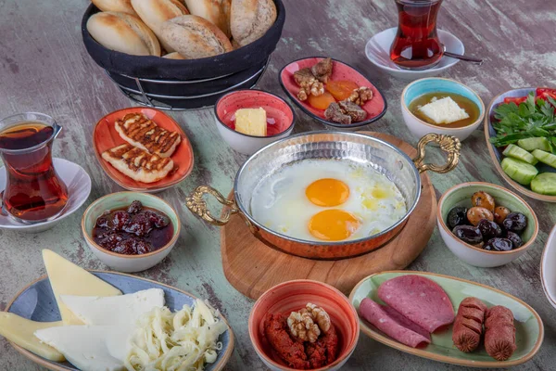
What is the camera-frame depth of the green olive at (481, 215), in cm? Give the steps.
Edges: (466, 216), (494, 216)
Real size across the view: about 8.5 cm
Apparent size = 494 - 466 = 28 px
Focal length: about 630 px
Depth = focal length * real size / apparent size = 630 * 8.5 / 28 = 191.2 cm
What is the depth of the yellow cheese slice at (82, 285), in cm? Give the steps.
Edges: (43, 249), (121, 295)
Real size across the view: about 25.3 cm
Apparent size = sqrt((121 - 43)^2 + (295 - 249)^2) = 91 px
Depth = focal length * real size / apparent size = 630 * 25.3 / 91 = 175.2 cm
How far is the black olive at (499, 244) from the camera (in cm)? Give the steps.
Edges: (485, 245), (513, 245)
Real size across the view: about 8.5 cm
Apparent size = 513 - 485 = 28 px
Depth = focal length * real size / apparent size = 630 * 8.5 / 28 = 191.2 cm
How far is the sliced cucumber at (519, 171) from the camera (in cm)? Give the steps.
Edges: (501, 161), (535, 176)
Real size across the view: about 12.7 cm
Apparent size = sqrt((535 - 501)^2 + (176 - 161)^2) = 37 px
Depth = focal length * real size / apparent size = 630 * 12.7 / 37 = 216.2 cm
